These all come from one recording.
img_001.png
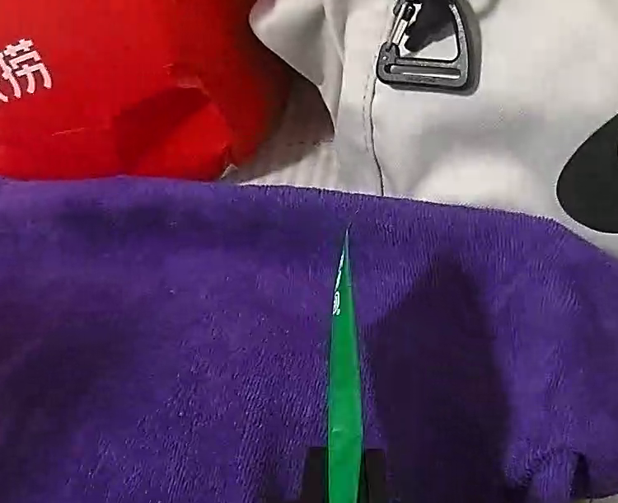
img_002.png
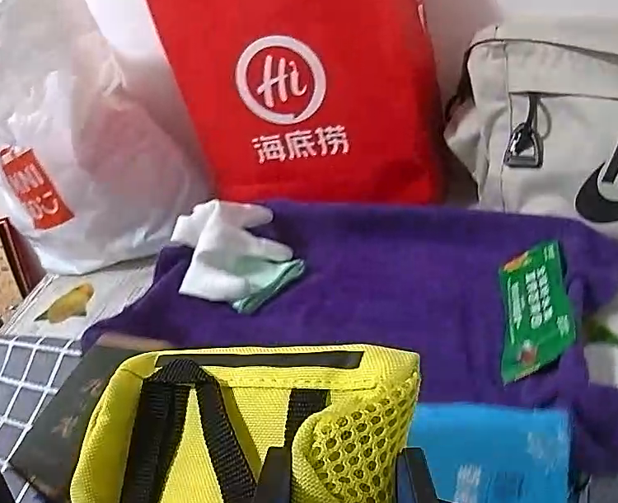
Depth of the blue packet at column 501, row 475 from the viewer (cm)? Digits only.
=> 18.4
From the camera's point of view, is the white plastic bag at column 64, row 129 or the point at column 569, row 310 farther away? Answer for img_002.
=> white plastic bag at column 64, row 129
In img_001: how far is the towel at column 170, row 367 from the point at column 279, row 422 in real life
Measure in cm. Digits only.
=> 4.9
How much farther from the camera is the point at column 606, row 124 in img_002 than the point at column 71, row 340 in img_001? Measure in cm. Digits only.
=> 14.0
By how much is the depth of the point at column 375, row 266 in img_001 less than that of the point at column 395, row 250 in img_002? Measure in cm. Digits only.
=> 26.3
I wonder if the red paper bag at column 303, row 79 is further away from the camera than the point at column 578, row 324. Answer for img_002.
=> Yes
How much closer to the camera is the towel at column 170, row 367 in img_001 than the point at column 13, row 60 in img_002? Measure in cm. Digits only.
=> 23.0
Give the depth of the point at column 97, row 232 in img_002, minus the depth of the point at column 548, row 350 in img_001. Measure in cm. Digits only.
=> 38.5
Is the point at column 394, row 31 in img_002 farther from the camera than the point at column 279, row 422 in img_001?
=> Yes
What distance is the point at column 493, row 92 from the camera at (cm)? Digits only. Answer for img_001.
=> 14.3
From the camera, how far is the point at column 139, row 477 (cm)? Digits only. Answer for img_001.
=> 15.5
